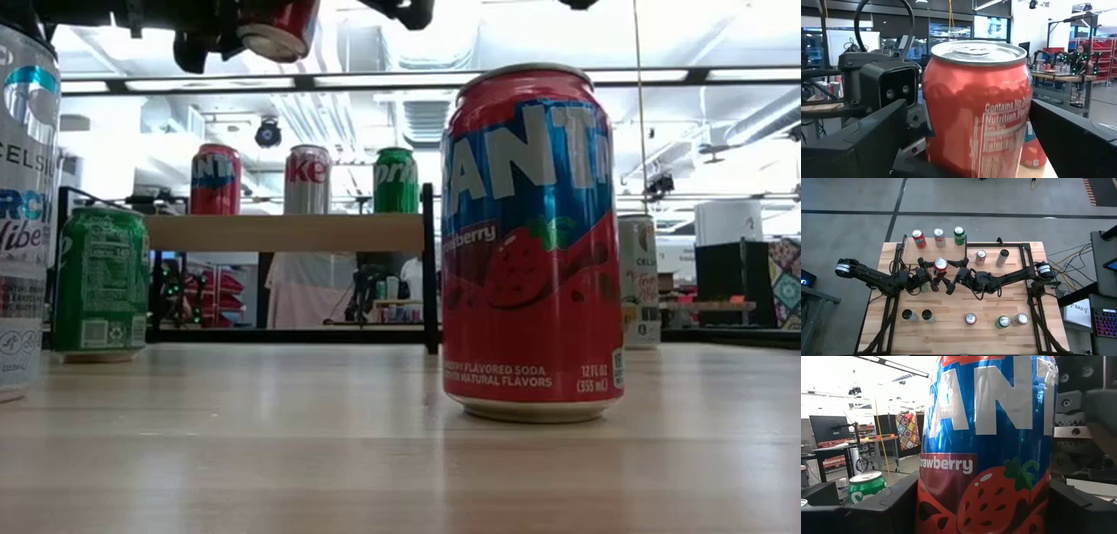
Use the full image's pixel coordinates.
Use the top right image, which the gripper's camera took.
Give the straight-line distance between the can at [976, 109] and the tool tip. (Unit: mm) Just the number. 26
